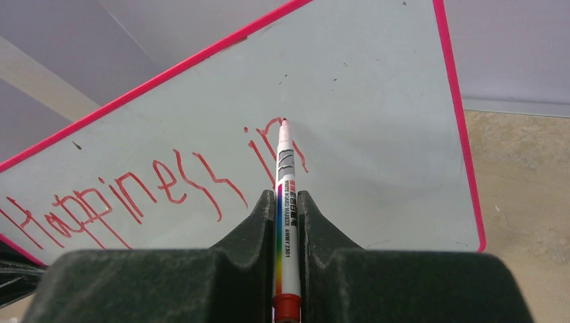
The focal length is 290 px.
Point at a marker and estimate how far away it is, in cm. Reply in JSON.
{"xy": [286, 276], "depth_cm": 9.8}
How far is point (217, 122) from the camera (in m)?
0.215
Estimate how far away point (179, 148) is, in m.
0.226
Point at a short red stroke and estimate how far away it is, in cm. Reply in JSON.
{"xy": [216, 180], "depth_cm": 24.4}
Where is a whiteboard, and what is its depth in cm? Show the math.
Pixel: (149, 177)
Endpoints: (53, 136), (464, 123)
Size in pixels = √((464 − 53)² + (136 − 123)²) = 411 px
Actual size ≈ 31.3 cm
Depth = focal length × actual size / size in pixels = 290 × 31.3 / 411 = 22.1 cm
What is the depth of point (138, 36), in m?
0.744
